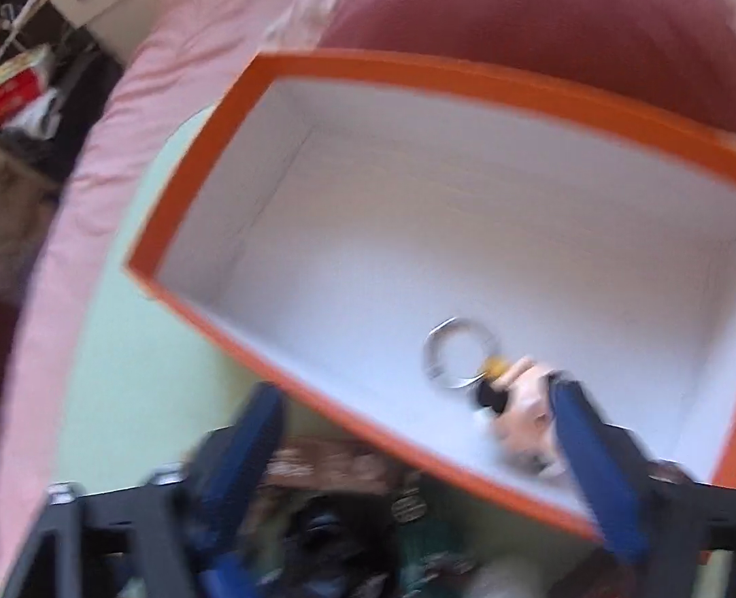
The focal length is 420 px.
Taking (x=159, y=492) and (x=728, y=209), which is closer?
(x=159, y=492)

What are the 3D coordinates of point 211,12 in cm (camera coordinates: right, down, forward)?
(-37.2, -62.2, 72.9)

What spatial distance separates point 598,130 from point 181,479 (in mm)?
163

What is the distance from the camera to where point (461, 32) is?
0.197 meters

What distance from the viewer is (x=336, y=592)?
0.400 feet

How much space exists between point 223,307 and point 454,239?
0.129 meters

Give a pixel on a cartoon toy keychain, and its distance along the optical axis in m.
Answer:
(517, 412), 0.128 m

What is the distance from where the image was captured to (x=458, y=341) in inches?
6.80

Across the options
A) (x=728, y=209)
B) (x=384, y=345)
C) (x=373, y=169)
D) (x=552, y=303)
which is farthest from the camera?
(x=373, y=169)

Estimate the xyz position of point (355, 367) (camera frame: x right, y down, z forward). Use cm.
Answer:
(-0.6, 3.0, 18.5)

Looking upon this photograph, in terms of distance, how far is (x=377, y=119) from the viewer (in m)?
0.192

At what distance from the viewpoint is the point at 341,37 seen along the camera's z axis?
0.815 ft

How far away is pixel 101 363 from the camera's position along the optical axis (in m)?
0.259

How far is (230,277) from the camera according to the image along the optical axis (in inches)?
8.92

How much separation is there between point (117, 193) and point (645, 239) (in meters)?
0.773

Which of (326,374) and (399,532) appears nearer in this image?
(399,532)

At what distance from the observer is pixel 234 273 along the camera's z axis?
22.7 centimetres

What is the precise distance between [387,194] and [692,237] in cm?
14.8
